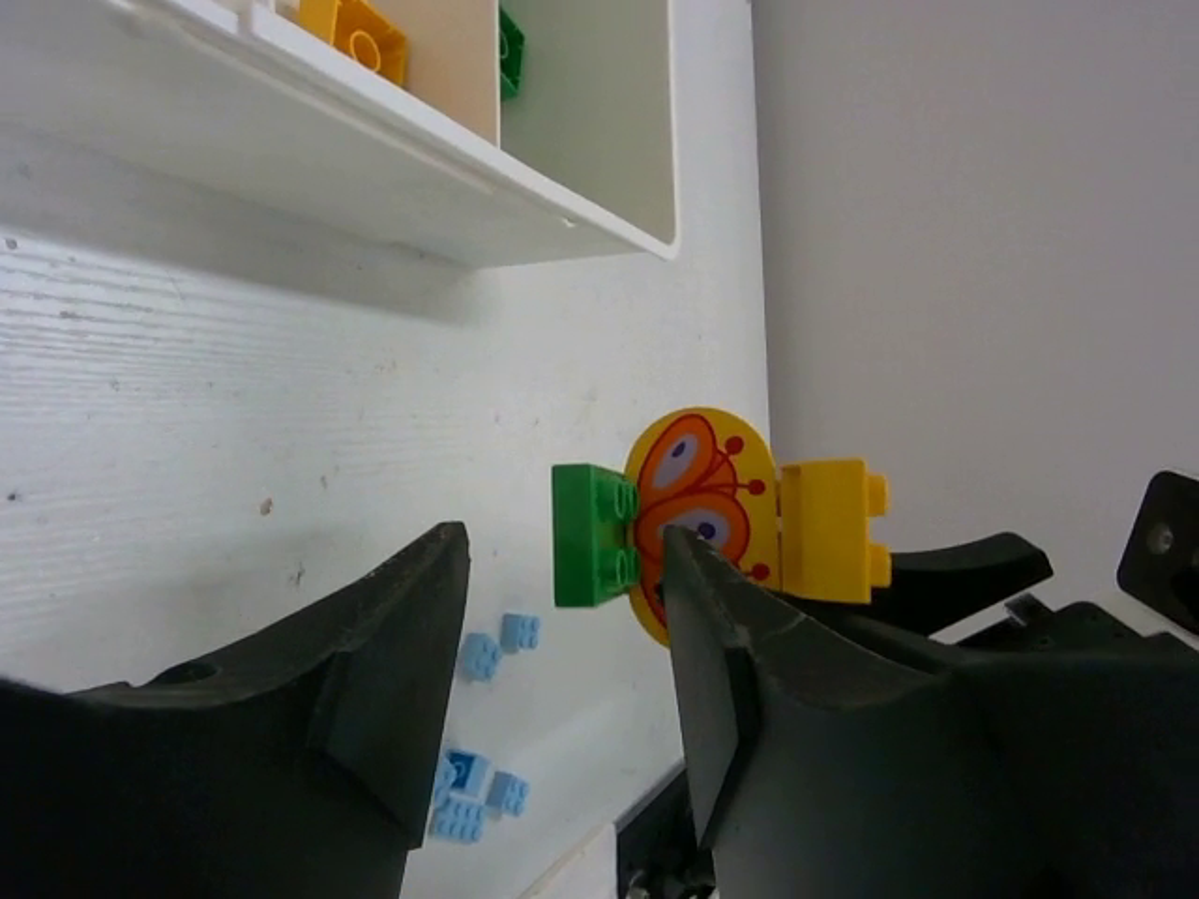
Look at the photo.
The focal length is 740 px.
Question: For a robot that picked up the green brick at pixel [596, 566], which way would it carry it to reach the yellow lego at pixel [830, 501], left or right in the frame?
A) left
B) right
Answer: B

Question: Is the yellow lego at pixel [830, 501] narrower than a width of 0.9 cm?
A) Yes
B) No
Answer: B

